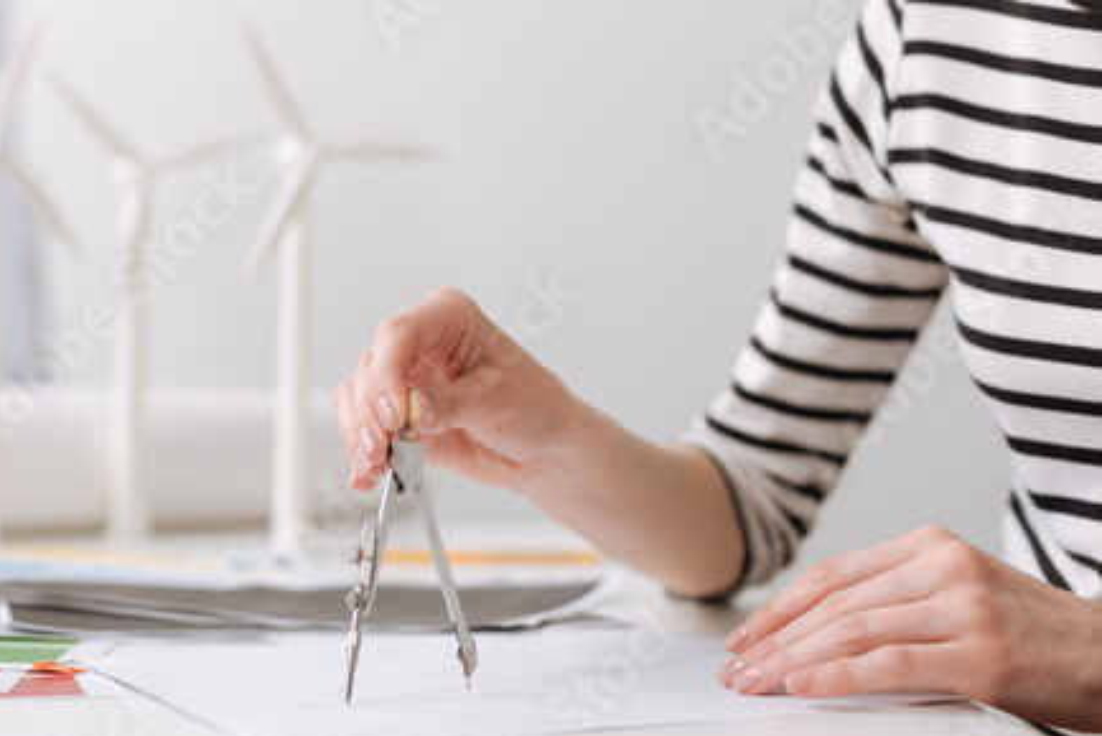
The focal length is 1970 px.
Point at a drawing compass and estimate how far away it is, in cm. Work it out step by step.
Location: (377, 546)
Endpoints: (349, 701), (400, 434)
Apparent size = √((400 - 349)² + (701 - 434)²) = 272 px
Real size ≈ 11.4 cm
Distance from the camera = focal length · real size / apparent size = 1970 · 11.4 / 272 = 82.6 cm
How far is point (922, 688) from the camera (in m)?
0.836
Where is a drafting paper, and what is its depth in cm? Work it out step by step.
Location: (439, 696)
Endpoints: (95, 665), (935, 696)
Apparent size = √((935 - 95)² + (696 - 665)²) = 841 px
Real size ≈ 35.2 cm
Distance from the camera = focal length · real size / apparent size = 1970 · 35.2 / 841 = 82.5 cm
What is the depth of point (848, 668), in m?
0.820
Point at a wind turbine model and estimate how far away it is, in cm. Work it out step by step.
Location: (299, 291)
Endpoints: (248, 21), (288, 551)
Apparent size = √((288 - 248)² + (551 - 21)²) = 532 px
Real size ≈ 38.2 cm
Distance from the camera = focal length · real size / apparent size = 1970 · 38.2 / 532 = 141.5 cm
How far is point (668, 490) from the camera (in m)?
1.091
